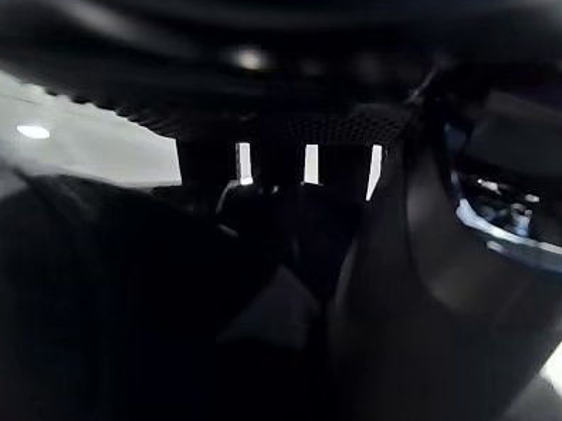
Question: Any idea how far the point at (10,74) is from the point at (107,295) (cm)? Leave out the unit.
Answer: 5.2

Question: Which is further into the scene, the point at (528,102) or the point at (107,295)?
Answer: point at (107,295)

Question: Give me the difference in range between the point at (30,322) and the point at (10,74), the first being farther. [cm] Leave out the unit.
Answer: 2.2

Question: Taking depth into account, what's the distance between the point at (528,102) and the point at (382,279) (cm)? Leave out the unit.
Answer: 4.1

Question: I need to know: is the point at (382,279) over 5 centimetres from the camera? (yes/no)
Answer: yes

